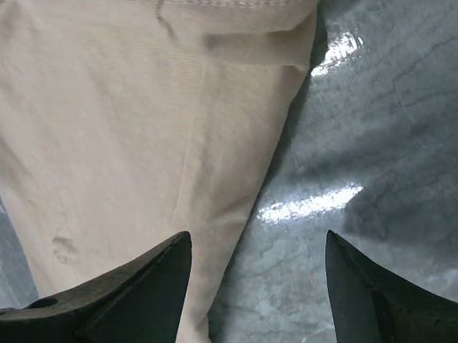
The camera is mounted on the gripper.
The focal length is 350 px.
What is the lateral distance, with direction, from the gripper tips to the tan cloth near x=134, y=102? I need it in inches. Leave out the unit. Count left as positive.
2.3
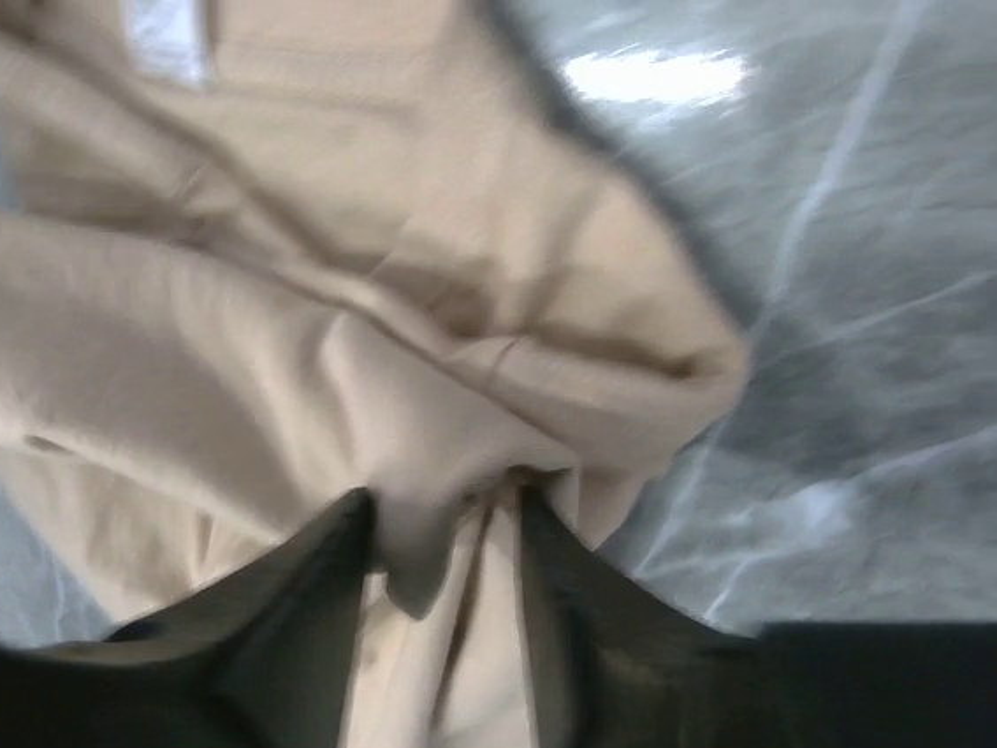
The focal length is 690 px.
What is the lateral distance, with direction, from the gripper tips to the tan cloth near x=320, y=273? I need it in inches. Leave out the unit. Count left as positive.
1.3
